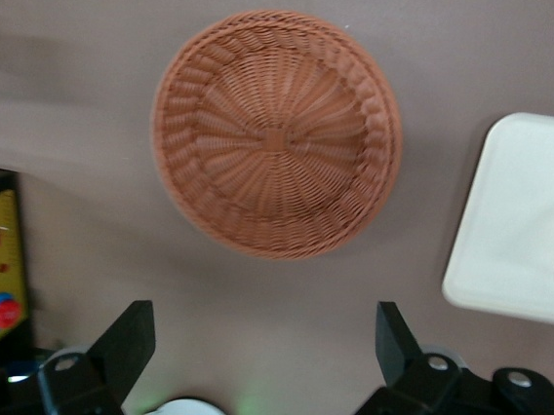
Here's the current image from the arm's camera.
By how much should the gripper move forward to bring its tips level with the basket at column 274, row 132? Use centimetres. Use a full sentence.
=> The basket at column 274, row 132 lies ahead of the gripper tips, along the gripper axis, by 32.4 cm.
In the image, to point at the basket at column 274, row 132, up or down for the end effector? Use a full sentence.
=> As shown by the wrist cam, the gripper reaches the basket at column 274, row 132 in aim by moving up.
